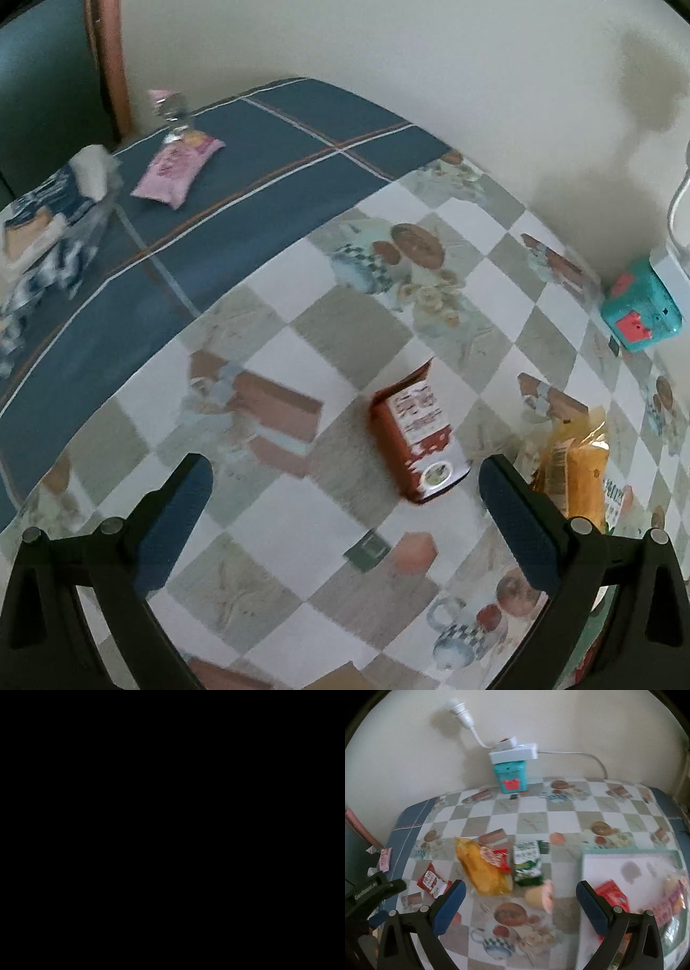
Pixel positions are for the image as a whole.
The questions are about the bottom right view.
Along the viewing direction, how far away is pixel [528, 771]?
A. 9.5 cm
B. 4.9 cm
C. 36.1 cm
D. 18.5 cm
C.
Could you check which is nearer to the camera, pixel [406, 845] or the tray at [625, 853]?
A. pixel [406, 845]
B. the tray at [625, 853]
B.
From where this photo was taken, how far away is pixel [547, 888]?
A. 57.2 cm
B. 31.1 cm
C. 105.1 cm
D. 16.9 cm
D.
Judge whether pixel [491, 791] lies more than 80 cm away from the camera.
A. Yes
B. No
B.
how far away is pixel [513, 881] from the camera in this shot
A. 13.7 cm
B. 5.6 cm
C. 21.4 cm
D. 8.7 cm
C.
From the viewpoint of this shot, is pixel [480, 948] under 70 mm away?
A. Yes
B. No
B.
